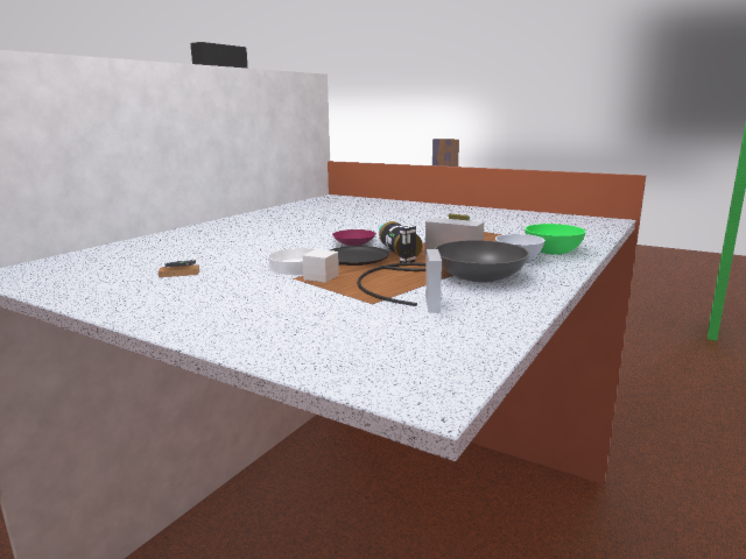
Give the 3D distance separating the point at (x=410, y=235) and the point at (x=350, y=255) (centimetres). ~16 cm
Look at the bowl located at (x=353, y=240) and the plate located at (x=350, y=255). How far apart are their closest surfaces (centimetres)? ~3 cm
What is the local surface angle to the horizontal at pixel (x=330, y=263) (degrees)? ~90 degrees
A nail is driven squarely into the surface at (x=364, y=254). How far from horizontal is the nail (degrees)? ~87 degrees
